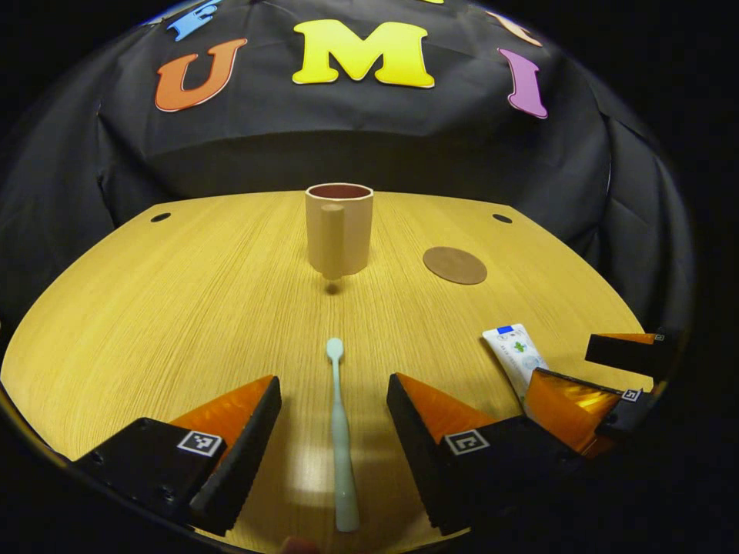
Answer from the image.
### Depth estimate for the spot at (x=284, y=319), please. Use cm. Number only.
21.3

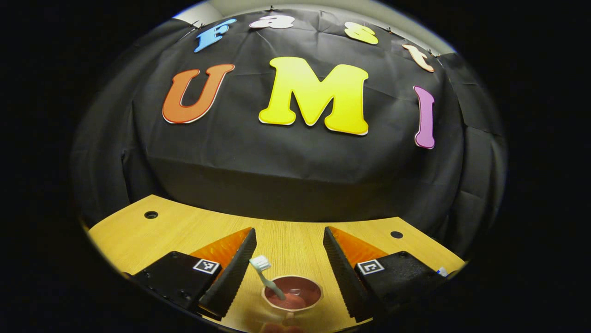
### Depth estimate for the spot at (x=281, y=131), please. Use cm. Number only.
40.3

